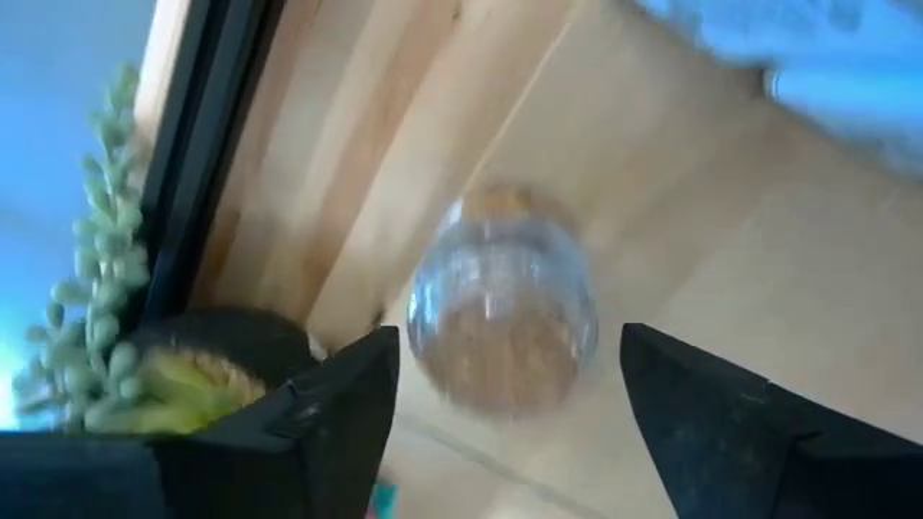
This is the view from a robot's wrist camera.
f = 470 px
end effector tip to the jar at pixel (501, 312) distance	26mm
